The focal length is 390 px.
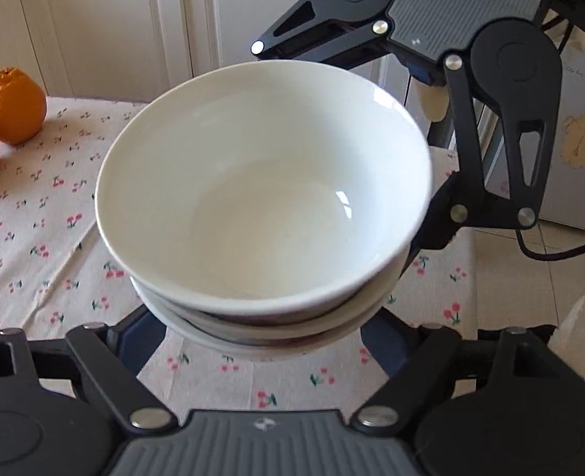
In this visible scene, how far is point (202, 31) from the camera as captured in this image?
881mm

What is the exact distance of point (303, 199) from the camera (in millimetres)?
153

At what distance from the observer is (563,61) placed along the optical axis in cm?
68.3

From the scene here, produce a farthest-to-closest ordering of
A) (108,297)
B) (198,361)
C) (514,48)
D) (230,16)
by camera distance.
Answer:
(230,16), (108,297), (198,361), (514,48)

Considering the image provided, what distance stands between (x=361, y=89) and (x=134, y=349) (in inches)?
4.67

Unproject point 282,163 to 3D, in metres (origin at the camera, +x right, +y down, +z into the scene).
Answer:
(-0.004, -0.031, 0.158)

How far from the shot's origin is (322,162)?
15.4 cm

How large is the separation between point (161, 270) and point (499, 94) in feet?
0.46

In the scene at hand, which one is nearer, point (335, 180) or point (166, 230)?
point (166, 230)

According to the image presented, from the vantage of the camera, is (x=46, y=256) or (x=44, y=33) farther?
(x=44, y=33)

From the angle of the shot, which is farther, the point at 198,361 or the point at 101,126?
the point at 101,126

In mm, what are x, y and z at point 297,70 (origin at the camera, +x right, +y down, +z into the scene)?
(3, -66, 143)

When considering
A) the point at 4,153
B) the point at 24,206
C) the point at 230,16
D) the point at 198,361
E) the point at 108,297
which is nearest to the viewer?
the point at 198,361

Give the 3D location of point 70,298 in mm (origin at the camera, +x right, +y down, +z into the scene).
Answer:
(-158, 46, 242)

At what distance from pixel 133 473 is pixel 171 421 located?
0.01 metres

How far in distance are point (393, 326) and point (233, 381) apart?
0.419ft

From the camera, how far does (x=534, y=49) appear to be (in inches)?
4.68

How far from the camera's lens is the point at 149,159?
0.435 ft

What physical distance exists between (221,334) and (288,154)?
82mm

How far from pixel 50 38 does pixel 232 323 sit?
1340mm

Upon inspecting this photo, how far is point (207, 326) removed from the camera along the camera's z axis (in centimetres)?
10.3

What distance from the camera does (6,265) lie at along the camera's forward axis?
0.828ft

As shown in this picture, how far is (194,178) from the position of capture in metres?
0.15
